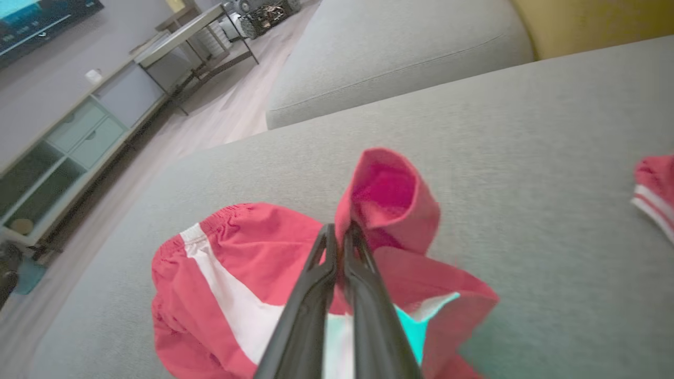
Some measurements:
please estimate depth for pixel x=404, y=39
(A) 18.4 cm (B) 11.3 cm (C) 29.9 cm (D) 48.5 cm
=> (D)
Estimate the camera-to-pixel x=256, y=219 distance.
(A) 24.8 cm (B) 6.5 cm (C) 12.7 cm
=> (A)
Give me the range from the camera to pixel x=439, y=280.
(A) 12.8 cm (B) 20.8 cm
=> (A)
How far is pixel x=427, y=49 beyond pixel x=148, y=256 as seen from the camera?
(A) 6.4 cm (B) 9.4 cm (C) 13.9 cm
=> (B)
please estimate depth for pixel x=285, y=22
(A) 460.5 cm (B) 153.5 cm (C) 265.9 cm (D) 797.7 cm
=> (C)
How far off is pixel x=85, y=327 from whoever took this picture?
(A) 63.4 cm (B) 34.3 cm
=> (B)
